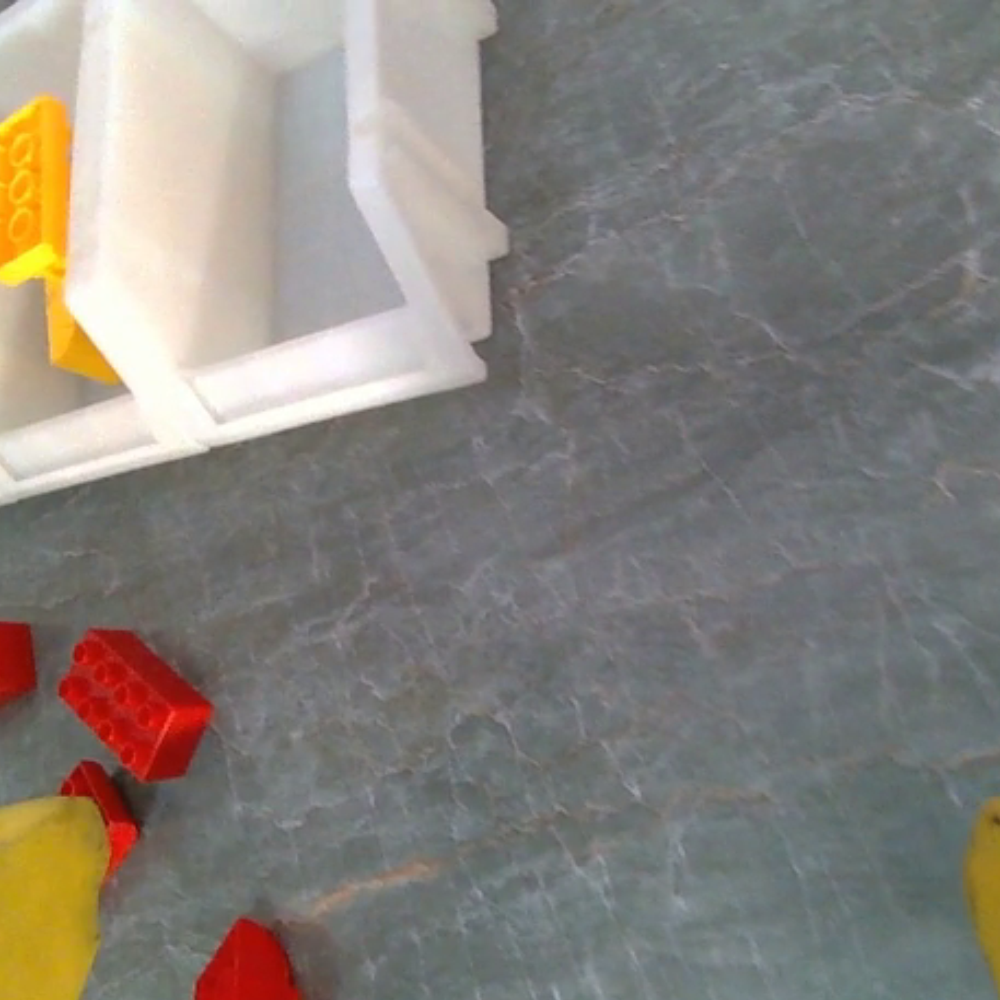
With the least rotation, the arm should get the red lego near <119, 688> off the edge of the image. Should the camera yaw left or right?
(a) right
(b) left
(a)
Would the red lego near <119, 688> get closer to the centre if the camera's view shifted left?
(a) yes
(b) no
(a)
